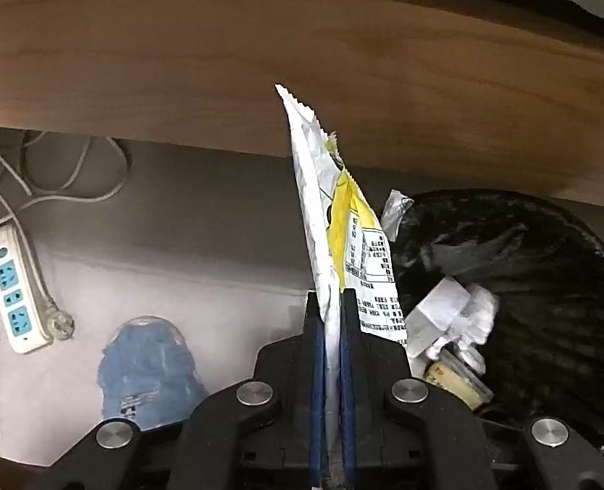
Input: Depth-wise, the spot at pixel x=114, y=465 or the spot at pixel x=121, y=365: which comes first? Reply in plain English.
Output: Comparing how far the spot at pixel x=114, y=465 and the spot at pixel x=121, y=365 are from the camera, the nearer is the spot at pixel x=114, y=465.
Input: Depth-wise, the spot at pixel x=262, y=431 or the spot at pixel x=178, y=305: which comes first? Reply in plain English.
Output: Comparing how far the spot at pixel x=262, y=431 and the spot at pixel x=178, y=305 are from the camera, the nearer is the spot at pixel x=262, y=431.
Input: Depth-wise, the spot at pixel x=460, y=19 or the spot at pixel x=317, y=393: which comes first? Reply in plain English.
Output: Comparing how far the spot at pixel x=460, y=19 and the spot at pixel x=317, y=393 are from the camera, the nearer is the spot at pixel x=317, y=393.
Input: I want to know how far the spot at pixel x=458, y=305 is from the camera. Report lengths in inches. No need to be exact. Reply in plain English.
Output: The camera sees the spot at pixel x=458, y=305 at a depth of 18 in.
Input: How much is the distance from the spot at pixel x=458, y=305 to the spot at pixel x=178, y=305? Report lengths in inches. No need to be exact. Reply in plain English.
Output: From the spot at pixel x=458, y=305 to the spot at pixel x=178, y=305 it is 13 in.
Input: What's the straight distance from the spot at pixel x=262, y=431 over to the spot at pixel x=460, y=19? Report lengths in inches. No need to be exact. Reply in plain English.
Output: The spot at pixel x=262, y=431 and the spot at pixel x=460, y=19 sit about 6 in from each other.
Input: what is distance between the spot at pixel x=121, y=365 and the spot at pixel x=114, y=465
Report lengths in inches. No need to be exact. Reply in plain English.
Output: A string stretched from the spot at pixel x=121, y=365 to the spot at pixel x=114, y=465 would measure 18 in.
